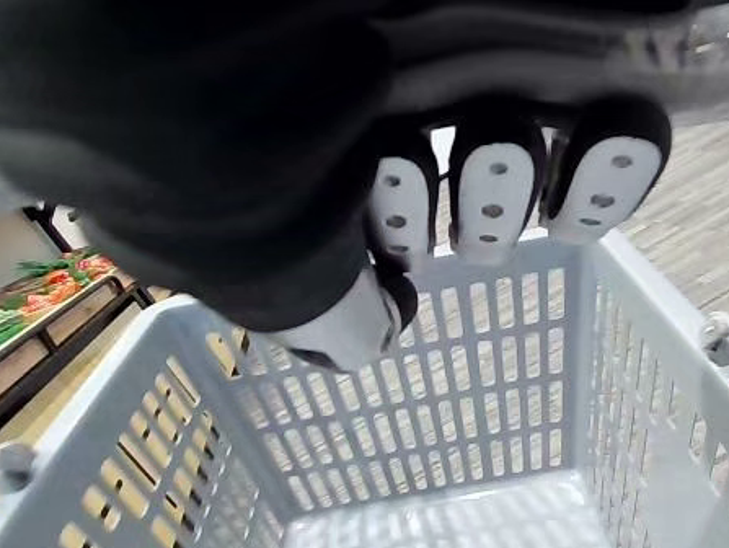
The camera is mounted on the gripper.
- Camera-to-point x=455, y=431 range?
- 13.2 inches.
- Camera-to-point x=578, y=449 range?
- 12.9 inches.
- Camera-to-point x=705, y=521 range?
- 5.7 inches.
- Camera-to-point x=410, y=449 range?
- 13.6 inches.
- Camera-to-point x=400, y=410 range?
- 13.3 inches.
- Camera-to-point x=684, y=349 range?
- 5.9 inches.
- How far away does point x=594, y=141 sit from the point where this was shot?
- 2.8 inches.
- Estimate how far point x=455, y=431 lies from point x=705, y=521 in the physical scene.
- 7.7 inches.
